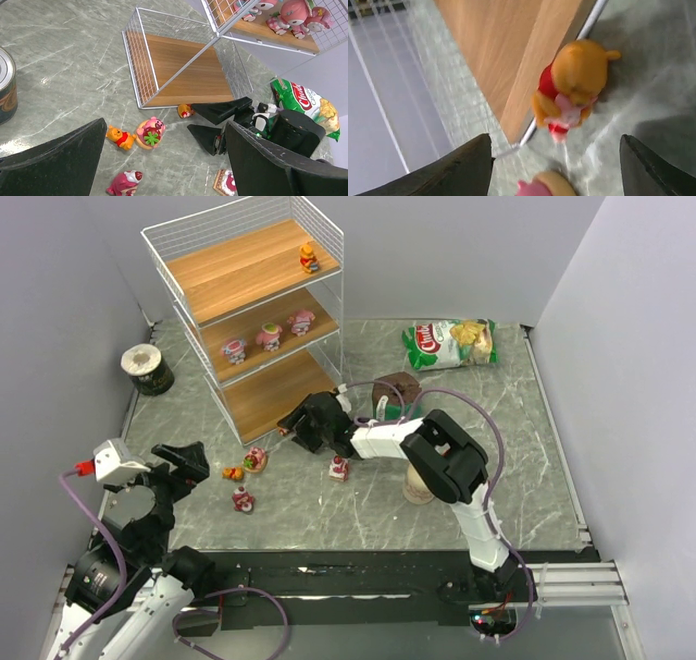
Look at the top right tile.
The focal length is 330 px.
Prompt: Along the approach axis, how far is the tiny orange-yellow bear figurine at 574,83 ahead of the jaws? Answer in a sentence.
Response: In the pointing direction, the distance still to close between the jaws and the tiny orange-yellow bear figurine at 574,83 is 1.3 centimeters.

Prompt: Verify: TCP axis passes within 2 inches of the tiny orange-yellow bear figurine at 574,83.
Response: Yes

